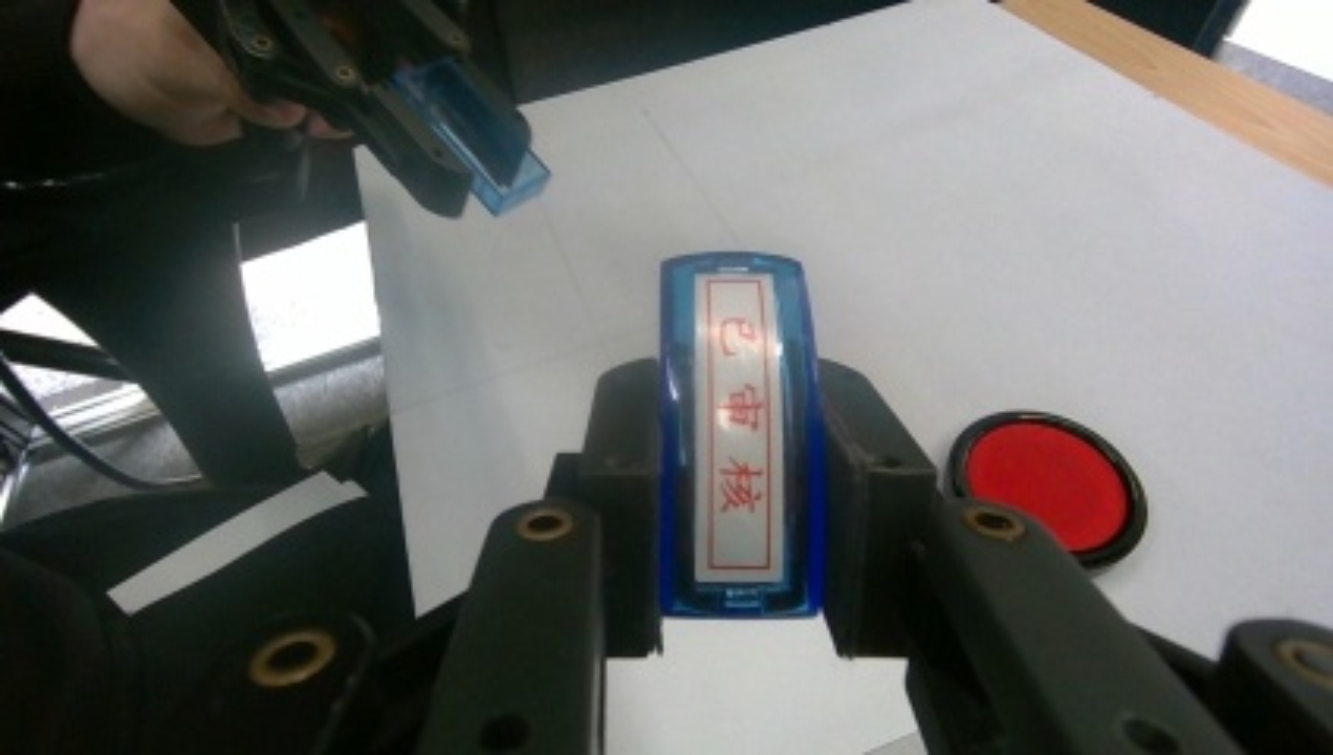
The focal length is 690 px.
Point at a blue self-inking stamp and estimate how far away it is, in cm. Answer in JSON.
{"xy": [743, 419], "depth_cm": 9.0}
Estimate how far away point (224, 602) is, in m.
0.292
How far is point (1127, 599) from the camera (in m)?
0.239
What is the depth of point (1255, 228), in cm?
35.1
